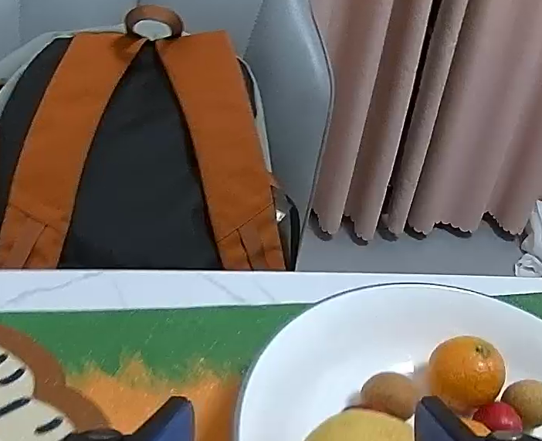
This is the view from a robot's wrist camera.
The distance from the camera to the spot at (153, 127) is 54.3 cm.
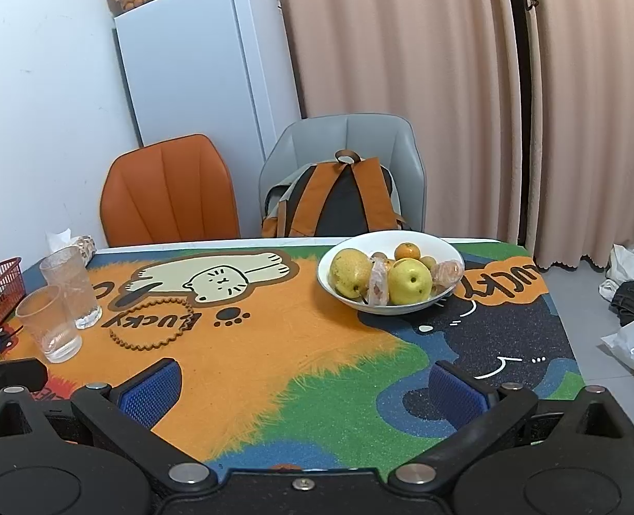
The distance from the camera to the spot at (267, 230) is 99.7 cm.
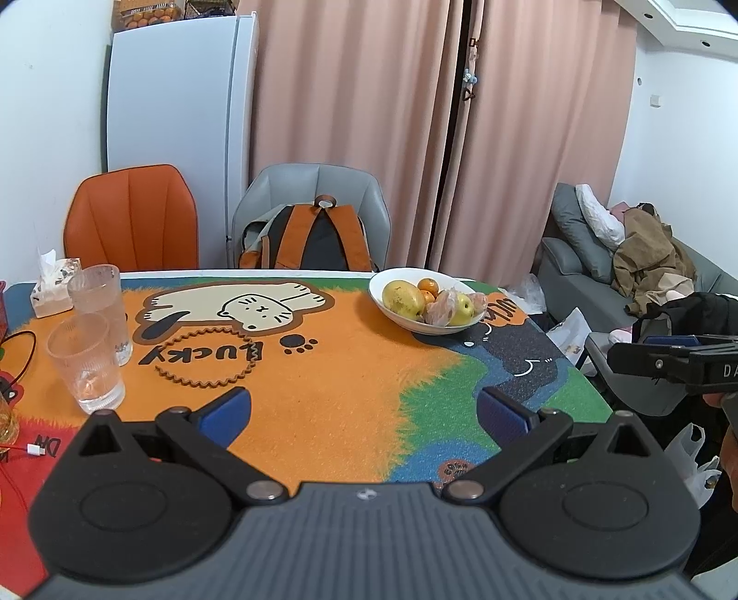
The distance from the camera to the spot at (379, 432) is 36.2 cm.
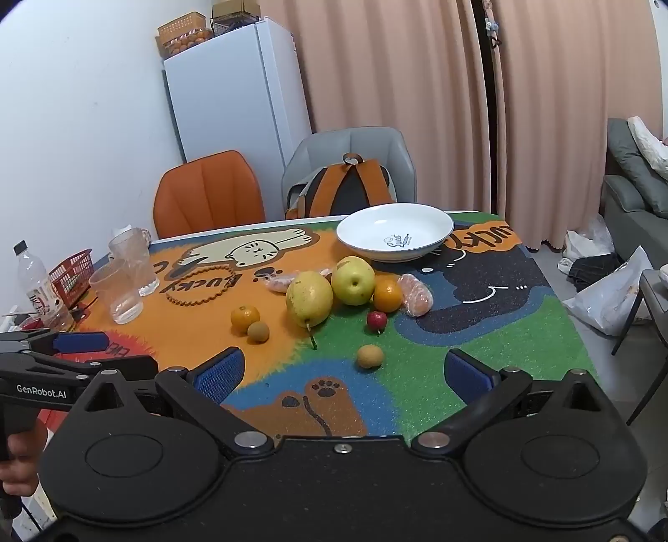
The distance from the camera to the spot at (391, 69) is 133.1 cm.
